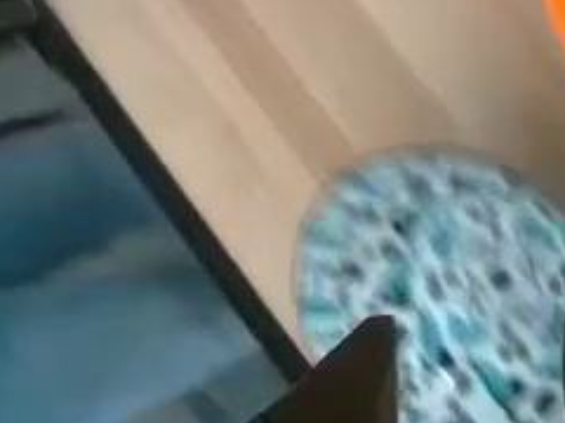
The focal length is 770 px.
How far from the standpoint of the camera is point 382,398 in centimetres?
8.1

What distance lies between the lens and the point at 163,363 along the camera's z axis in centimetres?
85.6

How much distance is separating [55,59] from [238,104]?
115 millimetres

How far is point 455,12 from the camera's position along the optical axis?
254 millimetres

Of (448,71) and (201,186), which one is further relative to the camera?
(201,186)

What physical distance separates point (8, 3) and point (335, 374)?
0.346 m

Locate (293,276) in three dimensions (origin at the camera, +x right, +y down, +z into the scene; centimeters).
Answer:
(0.6, 2.9, 34.1)

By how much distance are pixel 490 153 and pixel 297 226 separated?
0.099 meters

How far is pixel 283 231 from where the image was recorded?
336 millimetres

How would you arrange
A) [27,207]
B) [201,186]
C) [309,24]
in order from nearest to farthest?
1. [309,24]
2. [201,186]
3. [27,207]

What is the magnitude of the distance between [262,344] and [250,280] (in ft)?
0.107

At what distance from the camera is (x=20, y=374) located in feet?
2.442

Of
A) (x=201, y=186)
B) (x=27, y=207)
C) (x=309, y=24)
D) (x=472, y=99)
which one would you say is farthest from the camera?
(x=27, y=207)

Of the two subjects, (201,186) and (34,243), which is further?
(34,243)

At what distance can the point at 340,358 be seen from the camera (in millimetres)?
89

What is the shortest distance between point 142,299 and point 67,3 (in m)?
0.498

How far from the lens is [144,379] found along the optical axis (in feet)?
2.792

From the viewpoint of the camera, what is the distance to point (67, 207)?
3.066ft

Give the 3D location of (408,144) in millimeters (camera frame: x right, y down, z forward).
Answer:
(47, -25, 282)

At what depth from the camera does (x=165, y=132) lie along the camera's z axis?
0.366m

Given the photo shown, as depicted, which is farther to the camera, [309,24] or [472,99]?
[309,24]

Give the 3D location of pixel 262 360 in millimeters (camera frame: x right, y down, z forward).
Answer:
(-8, 71, 372)

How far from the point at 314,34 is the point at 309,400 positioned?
23.5cm
